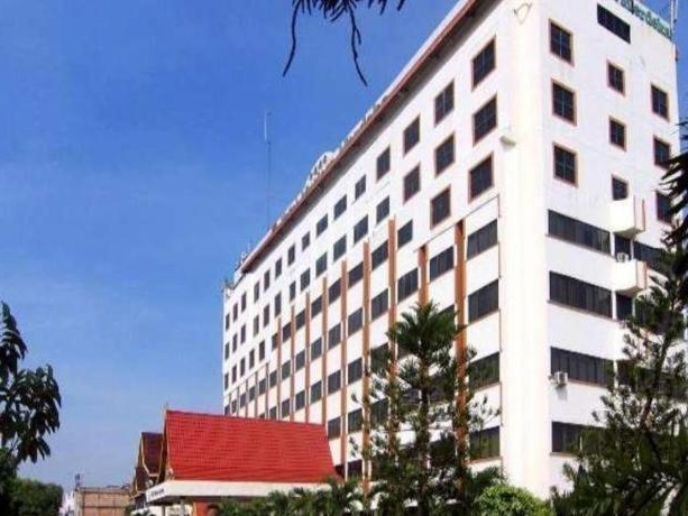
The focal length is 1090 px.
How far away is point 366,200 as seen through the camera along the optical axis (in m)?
47.6

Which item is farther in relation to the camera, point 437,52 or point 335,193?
point 335,193

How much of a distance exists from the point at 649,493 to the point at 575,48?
107 ft

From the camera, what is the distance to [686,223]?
5.74 meters

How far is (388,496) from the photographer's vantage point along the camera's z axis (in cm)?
2678

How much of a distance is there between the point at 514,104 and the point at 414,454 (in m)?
14.0

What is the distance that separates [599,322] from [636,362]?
8.76 metres

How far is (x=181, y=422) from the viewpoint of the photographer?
152ft

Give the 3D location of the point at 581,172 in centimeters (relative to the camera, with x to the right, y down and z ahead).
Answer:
(792, -286, 3627)

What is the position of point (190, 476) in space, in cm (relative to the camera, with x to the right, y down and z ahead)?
(-618, 877, 4397)

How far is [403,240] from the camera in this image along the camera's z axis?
1693 inches

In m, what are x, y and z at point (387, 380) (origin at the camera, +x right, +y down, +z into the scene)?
(1.09, 3.07, 27.24)

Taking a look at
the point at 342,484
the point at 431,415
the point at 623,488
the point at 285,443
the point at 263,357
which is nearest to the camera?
the point at 623,488

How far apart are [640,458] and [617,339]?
30695 mm

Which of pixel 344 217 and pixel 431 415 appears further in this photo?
pixel 344 217

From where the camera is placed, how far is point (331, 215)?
172ft

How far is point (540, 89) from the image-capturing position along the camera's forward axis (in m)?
35.2

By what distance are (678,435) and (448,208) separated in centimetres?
3328

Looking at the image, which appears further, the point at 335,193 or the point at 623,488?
the point at 335,193

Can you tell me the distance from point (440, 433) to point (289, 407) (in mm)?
32308

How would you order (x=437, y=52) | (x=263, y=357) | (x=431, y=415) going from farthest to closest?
(x=263, y=357)
(x=437, y=52)
(x=431, y=415)

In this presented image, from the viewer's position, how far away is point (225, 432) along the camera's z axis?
47201mm

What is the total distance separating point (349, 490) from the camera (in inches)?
1272
